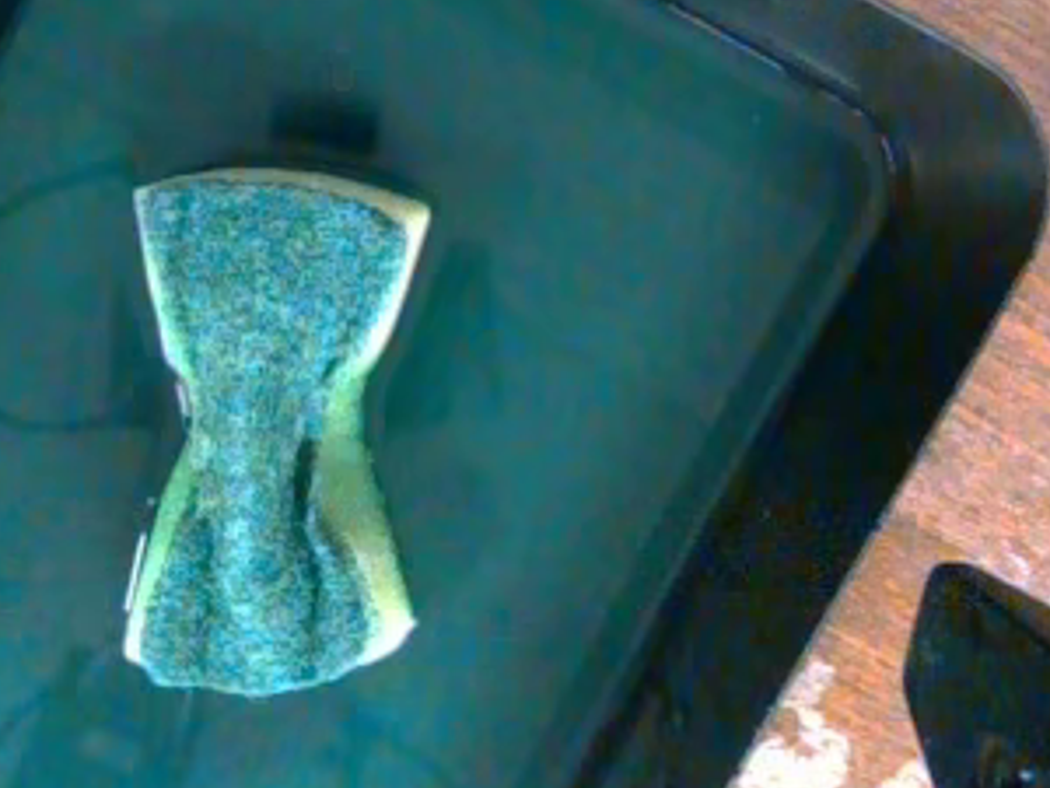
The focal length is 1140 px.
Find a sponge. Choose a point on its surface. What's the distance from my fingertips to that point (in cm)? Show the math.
Where the fingertips would meet: pixel (348, 636), depth ~ 9.5 cm
Sponge: pixel (281, 246), depth ~ 20.0 cm
Ahead = object depth - fingertip depth = 20.0 - 9.5 = 10.5 cm
Right of the fingertips ~ -1.3 cm
Down from the fingertips ~ -3.1 cm
Straight-line distance = sqrt(ahead**2 + right**2 + down**2) = sqrt(10.5**2 + (-1.3)**2 + (-3.1)**2) = 11.0 cm
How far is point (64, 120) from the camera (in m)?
0.225
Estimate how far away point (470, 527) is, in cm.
23.5
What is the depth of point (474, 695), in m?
0.238
